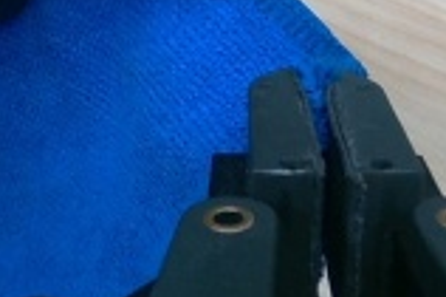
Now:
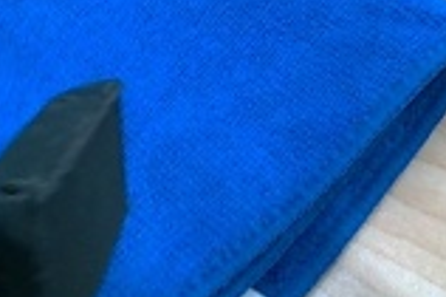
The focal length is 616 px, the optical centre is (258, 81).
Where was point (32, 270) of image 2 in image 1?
on the gripper
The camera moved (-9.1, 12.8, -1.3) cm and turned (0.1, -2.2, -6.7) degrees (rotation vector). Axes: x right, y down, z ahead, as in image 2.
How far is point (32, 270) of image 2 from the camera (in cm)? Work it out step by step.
In image 1: it moves with the camera, so can't triangulate
Depth ≈ 6.6 cm
